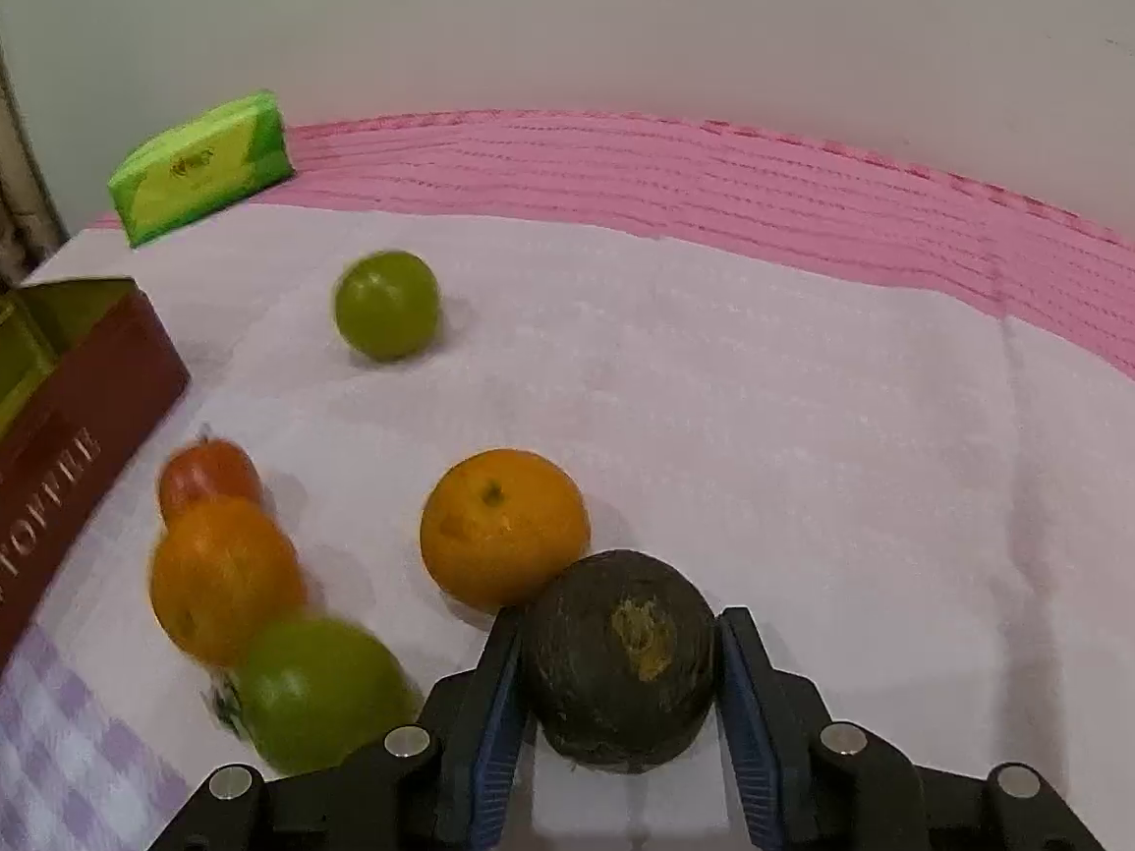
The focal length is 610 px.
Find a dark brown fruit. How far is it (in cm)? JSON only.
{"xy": [617, 638], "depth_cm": 9.8}
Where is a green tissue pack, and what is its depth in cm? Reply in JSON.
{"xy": [224, 154], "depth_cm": 29.3}
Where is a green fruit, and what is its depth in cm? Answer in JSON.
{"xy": [388, 297], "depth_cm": 17.4}
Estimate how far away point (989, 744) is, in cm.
10.4
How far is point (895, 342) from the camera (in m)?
0.189
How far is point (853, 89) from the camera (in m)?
0.278
